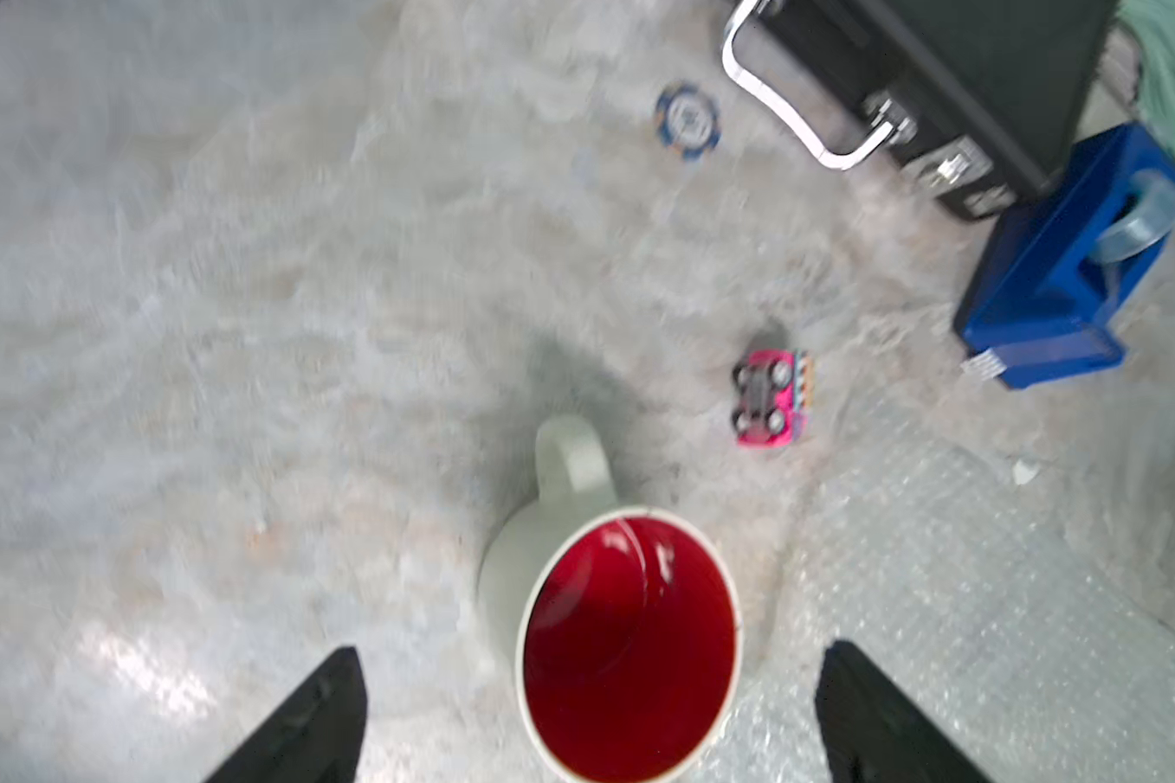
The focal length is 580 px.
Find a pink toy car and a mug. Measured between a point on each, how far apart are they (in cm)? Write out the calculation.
Pink toy car: pixel (775, 372), depth ≈ 30.0 cm
Mug: pixel (608, 595), depth ≈ 25.4 cm
Gap across the image ≈ 12.3 cm
Depth gap = 30.0 - 25.4 = 4.6 cm
Total distance = sqrt(gap across the image^2 + depth gap^2) = sqrt(12.3^2 + 4.6^2) = 13.1 cm
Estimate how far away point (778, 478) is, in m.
0.317
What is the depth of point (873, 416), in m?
0.346
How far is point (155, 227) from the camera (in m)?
0.245
